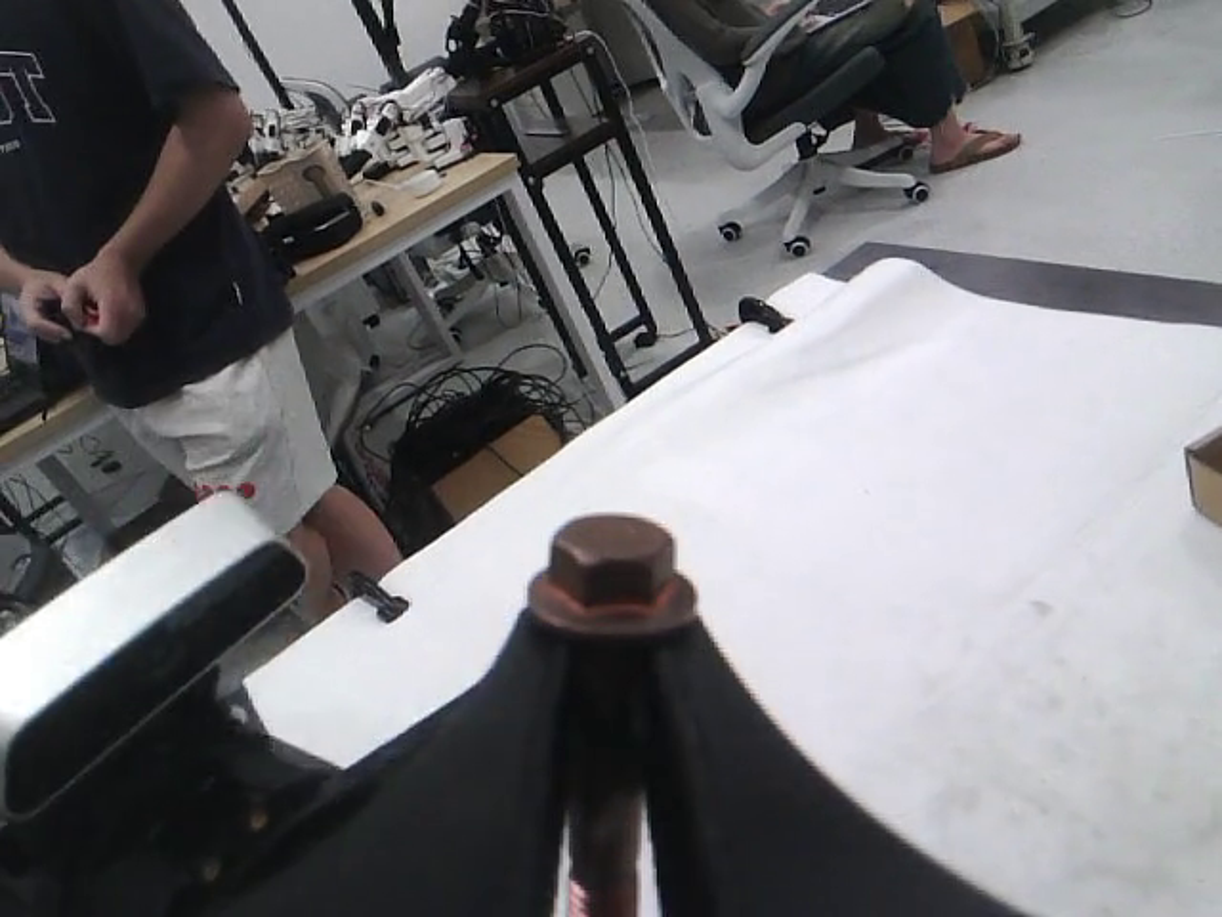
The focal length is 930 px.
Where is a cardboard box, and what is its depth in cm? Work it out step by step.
Position in the image: (531, 440)
Edges: (443, 505), (552, 428)
Apparent size = √((552 - 443)² + (505 - 428)²) = 133 px
Physical size ≈ 29.5 cm
Distance from the camera = focal length · physical size / apparent size = 930 · 29.5 / 133 = 206.3 cm
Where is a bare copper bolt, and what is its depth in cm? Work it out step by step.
Position in the image: (613, 581)
Edges: (539, 575), (680, 575)
Apparent size = 680 - 539 = 141 px
Physical size ≈ 1.8 cm
Distance from the camera = focal length · physical size / apparent size = 930 · 1.8 / 141 = 11.9 cm
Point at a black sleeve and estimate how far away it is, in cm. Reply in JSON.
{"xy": [155, 33], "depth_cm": 112.4}
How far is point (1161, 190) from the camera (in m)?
2.24
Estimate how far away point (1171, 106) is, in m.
2.58
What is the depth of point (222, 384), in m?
1.29
